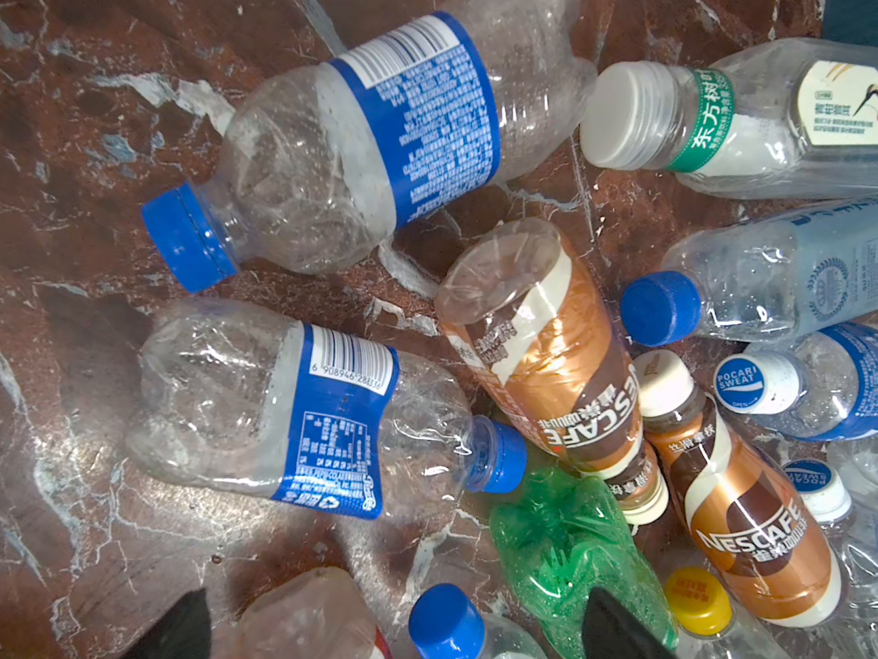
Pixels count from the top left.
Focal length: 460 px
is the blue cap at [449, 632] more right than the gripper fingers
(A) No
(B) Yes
B
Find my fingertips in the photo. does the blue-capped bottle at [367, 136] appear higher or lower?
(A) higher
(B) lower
A
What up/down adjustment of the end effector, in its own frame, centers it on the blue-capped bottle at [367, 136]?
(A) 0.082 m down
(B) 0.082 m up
B
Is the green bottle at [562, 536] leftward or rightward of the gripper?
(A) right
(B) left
A
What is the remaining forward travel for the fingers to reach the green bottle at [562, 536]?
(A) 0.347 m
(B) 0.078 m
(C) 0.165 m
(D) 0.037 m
B
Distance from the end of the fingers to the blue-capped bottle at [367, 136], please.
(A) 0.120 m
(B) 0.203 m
A
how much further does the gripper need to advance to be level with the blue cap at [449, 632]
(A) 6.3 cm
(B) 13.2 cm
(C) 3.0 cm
A
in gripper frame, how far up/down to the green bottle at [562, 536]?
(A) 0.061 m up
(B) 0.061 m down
B
